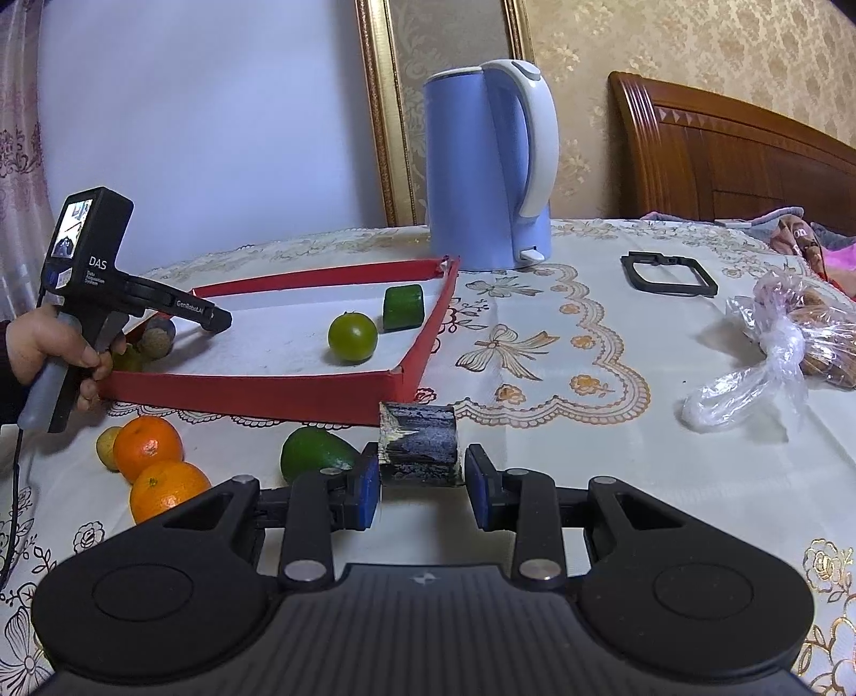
Operator: An arm moving in from the image's left side grabs the first object it reaches horizontally. Which is it, the blue kettle at (491, 126) or the avocado at (310, 448)?
A) the avocado B) the blue kettle
Robot: A) the avocado
Operator: If fog creeps into the image from the bottom edge, which of the avocado at (310, 448) or the green tomato at (352, 337) is swallowed first?
A) the avocado B) the green tomato
Robot: A) the avocado
Operator: If a zoomed-in crop is centered on the white handle at (539, 110) and I want it on the avocado at (310, 448) instead, which way do I slide the crop, right or left?
A) right B) left
Robot: B) left
Operator: If image x increased to the left instead, would the x of the green tomato at (352, 337) minus the x of the blue kettle at (491, 126) be positive or negative?
A) negative B) positive
Robot: B) positive
Operator: If a person described the green tomato at (352, 337) as being to the left of the white handle at (539, 110) here, did they make an error?
A) no B) yes
Robot: A) no
